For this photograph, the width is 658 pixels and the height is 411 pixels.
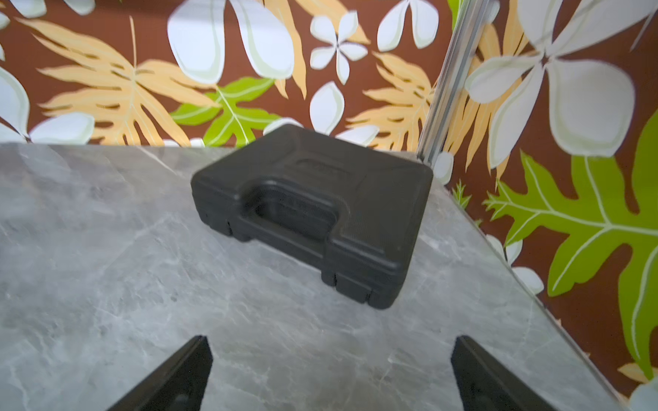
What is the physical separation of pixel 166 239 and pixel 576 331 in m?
0.462

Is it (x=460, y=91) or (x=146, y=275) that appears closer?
(x=146, y=275)

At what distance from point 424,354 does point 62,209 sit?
417 mm

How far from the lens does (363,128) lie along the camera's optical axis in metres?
0.505

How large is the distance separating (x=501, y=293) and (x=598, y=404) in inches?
3.70

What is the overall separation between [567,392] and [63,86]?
2.320 feet

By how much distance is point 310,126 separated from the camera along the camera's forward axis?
487 mm

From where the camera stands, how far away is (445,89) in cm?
45.3

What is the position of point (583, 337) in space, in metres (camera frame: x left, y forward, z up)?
(-0.275, 0.269, -0.133)

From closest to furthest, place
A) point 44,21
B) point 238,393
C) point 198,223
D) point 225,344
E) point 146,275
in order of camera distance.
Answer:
point 238,393
point 225,344
point 146,275
point 198,223
point 44,21

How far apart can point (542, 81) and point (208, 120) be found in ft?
1.647

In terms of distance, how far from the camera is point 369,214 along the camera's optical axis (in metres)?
0.237

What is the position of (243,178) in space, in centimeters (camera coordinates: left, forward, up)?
(8.8, 26.1, 2.6)

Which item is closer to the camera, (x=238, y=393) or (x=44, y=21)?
(x=238, y=393)

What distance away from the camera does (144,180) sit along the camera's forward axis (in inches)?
13.88

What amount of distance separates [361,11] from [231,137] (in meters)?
0.298

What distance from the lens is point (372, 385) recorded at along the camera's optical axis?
189 millimetres

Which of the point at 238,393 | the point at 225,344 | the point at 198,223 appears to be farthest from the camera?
the point at 198,223

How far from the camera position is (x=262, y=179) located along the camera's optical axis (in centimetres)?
26.3

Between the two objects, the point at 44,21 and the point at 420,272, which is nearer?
the point at 420,272

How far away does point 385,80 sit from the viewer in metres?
0.458

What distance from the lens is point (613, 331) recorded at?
24.3cm

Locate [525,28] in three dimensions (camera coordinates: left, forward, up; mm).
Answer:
(-260, 330, 218)
